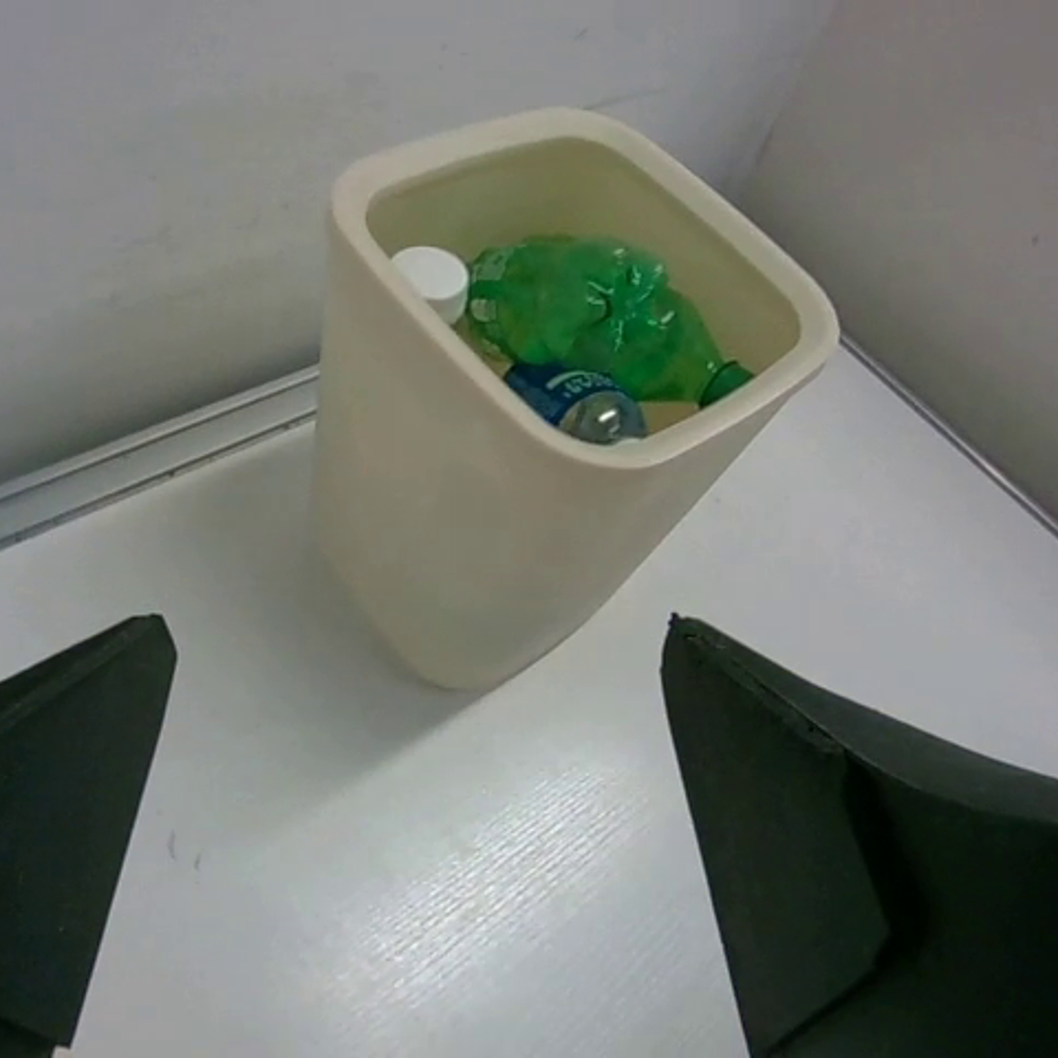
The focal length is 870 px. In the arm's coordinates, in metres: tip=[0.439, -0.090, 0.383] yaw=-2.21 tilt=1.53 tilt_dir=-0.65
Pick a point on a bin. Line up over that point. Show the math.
Bin: at (483, 532)
Where the gripper would land: (313, 1000)
Offset right in the picture ≈ 0.055 m
Offset up in the picture ≈ 0.162 m
Picture right, in the arm's axes = (cos(yaw), sin(yaw)) = (cos(-2.21), sin(-2.21)) = (-0.597, -0.803)
Picture up, in the arm's axes = (-sin(yaw), cos(yaw)) = (0.803, -0.597)
Move = offset right · picture right + offset up · picture up = 0.055 · (-0.597, -0.803) + 0.162 · (0.803, -0.597) = (0.097, -0.141) m
New position = tip + move = (0.439, -0.090) + (0.097, -0.141) = (0.536, -0.231) m
Length of the move = √(0.097² + (-0.141)²) = 0.171 m
Lined up before the move (within 0.02 m)? 0.171 ≥ 0.02, so no
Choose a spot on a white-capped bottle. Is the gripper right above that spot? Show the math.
White-capped bottle: at (433, 274)
Where the gripper would land: (313, 1000)
Offset right in the picture ≈ 0.023 m
Offset up in the picture ≈ 0.270 m
Picture right, in the arm's axes = (cos(yaw), sin(yaw)) = (cos(-2.21), sin(-2.21)) = (-0.597, -0.803)
Picture up, in the arm's axes = (-sin(yaw), cos(yaw)) = (0.803, -0.597)
Move = offset right · picture right + offset up · picture up = 0.023 · (-0.597, -0.803) + 0.270 · (0.803, -0.597) = (0.203, -0.180) m
New position = tip + move = (0.439, -0.090) + (0.203, -0.180) = (0.642, -0.270) m
Length of the move = √(0.203² + (-0.180)²) = 0.271 m
Lined up (within 0.02 m)? 0.271 ≥ 0.02, so no
